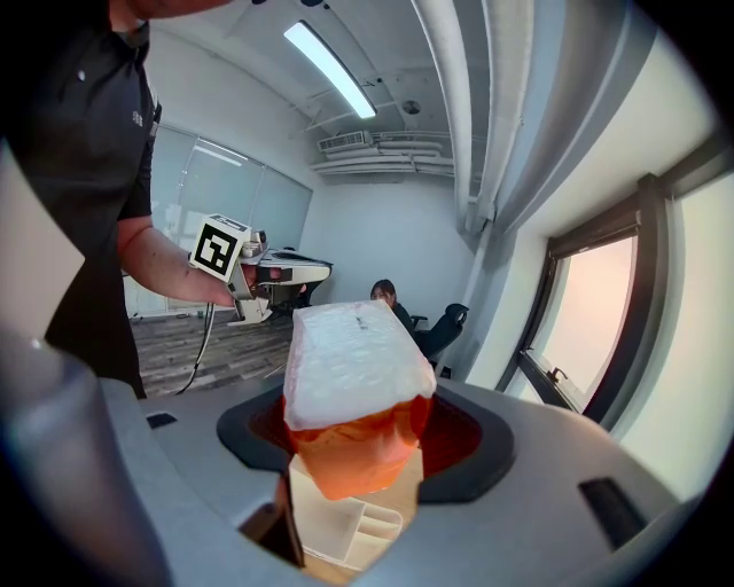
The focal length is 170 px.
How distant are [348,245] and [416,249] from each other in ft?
3.871

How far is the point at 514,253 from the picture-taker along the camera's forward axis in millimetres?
1028

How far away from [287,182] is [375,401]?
11.295 feet

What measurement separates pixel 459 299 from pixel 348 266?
1839mm

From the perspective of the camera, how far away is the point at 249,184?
2074mm

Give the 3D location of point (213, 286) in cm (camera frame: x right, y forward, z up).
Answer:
(-21.9, 20.1, 0.6)

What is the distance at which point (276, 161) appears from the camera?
7.368 ft

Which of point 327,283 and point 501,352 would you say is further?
point 327,283

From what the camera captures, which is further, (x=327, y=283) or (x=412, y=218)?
(x=327, y=283)

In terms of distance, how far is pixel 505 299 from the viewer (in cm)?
107.5

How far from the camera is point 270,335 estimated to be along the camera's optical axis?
2.097 meters

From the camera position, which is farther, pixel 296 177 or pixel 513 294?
pixel 296 177

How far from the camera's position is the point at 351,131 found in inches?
91.38

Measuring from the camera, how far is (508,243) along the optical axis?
1256mm

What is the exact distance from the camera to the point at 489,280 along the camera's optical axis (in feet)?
5.983

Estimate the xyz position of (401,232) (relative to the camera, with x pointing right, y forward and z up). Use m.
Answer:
(0.542, 2.527, 0.883)

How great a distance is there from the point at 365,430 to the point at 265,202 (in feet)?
10.580

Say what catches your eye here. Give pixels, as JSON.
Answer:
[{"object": "holder", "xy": [343, 529]}, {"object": "tissue pack", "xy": [353, 390]}]
